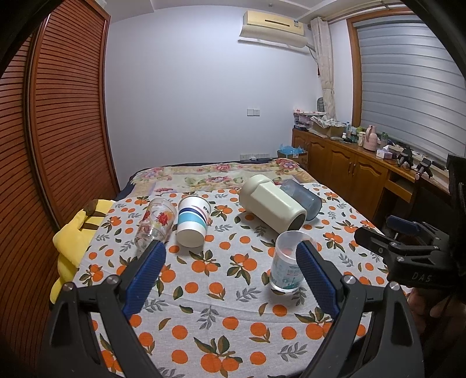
After a 90-degree clockwise rotation of the image, is the yellow plush toy positioned above or below the paper cup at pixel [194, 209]? above
When the paper cup is spotted before the yellow plush toy during a straight side-to-side glance across the photo, toward which side, right or left, is the glance moving? left
